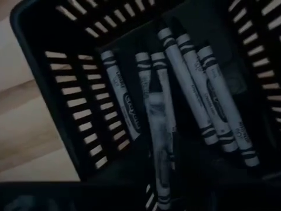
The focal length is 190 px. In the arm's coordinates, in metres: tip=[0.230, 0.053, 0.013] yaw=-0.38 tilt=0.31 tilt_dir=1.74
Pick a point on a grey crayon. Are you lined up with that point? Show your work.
Grey crayon: pixel (160, 154)
Where the gripper would land: (163, 138)
Gap right in the picture ≈ -0.002 m
Gap up in the picture ≈ -0.009 m
Picture right, in the arm's axes = (cos(yaw), sin(yaw)) = (cos(-0.38), sin(-0.38)) = (0.929, -0.371)
Picture up, in the arm's axes = (-sin(yaw), cos(yaw)) = (0.371, 0.929)
Move = gap right * picture right + gap up * picture up = -0.002 * (0.929, -0.371) + (-0.009) * (0.371, 0.929) = (-0.005, -0.008) m
Target = tip + move = (0.230, 0.053) + (-0.005, -0.008) = (0.225, 0.045) m
Distance to move = sqrt((-0.005)^2 + (-0.008)^2) = 0.009 m
Lined up (within 0.02 m)? 0.009 < 0.02, so yes
